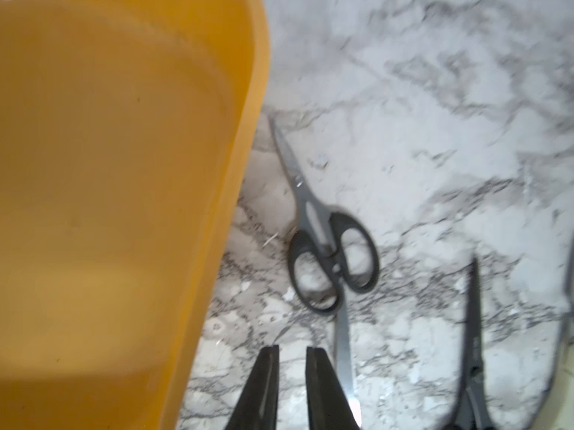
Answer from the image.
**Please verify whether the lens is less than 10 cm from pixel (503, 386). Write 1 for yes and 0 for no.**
0

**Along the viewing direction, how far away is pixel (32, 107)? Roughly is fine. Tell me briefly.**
The picture puts pixel (32, 107) at a depth of 13 cm.

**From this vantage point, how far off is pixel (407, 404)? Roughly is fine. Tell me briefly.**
Measured from the camera, pixel (407, 404) is 17 cm away.

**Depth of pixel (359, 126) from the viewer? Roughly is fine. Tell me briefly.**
In camera coordinates, pixel (359, 126) has a depth of 16 cm.

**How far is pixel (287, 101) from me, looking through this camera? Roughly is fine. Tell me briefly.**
Looking through the camera, pixel (287, 101) is about 16 cm away.

